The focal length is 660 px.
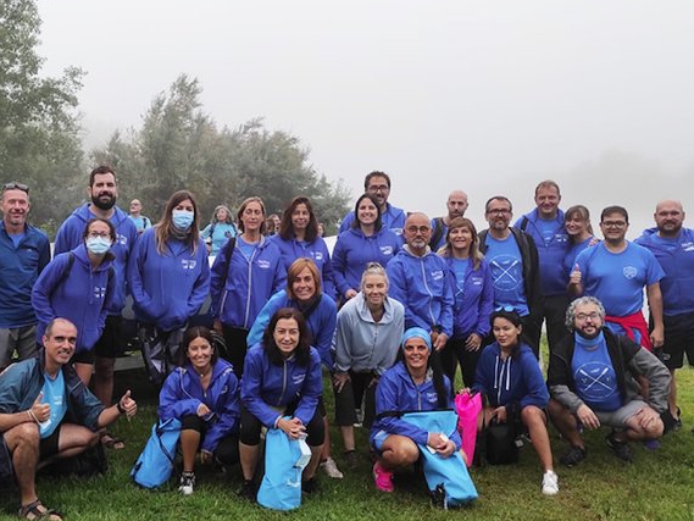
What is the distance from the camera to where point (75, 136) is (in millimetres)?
36295

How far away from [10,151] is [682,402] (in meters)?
25.7

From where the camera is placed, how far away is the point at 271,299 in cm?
511

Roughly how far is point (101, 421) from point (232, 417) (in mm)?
929

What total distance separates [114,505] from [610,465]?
405 centimetres

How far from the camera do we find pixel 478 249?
19.6ft

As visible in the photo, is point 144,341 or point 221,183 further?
point 221,183

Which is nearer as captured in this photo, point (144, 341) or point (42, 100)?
point (144, 341)

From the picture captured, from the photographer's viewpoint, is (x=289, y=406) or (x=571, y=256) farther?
(x=571, y=256)

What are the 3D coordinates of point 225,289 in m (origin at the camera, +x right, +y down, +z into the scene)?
(-1.04, 0.25, 5.59)

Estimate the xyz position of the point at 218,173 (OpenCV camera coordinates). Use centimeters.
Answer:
(-580, -391, 2973)

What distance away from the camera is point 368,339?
5240mm

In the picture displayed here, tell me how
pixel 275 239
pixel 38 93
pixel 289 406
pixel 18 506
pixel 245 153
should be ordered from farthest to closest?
pixel 245 153
pixel 38 93
pixel 275 239
pixel 289 406
pixel 18 506

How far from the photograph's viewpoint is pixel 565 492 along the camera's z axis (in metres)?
5.09

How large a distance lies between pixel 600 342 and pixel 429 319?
4.69 feet

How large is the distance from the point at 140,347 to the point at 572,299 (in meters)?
4.07

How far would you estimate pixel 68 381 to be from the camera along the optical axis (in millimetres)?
4517

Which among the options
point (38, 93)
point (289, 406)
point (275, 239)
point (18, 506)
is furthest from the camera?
point (38, 93)

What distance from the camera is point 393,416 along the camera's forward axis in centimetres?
494

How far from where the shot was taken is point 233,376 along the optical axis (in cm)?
496

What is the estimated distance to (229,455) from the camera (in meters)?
4.79

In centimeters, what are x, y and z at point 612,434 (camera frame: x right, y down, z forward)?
(234, 154, 592)

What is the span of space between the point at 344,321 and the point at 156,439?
1686mm
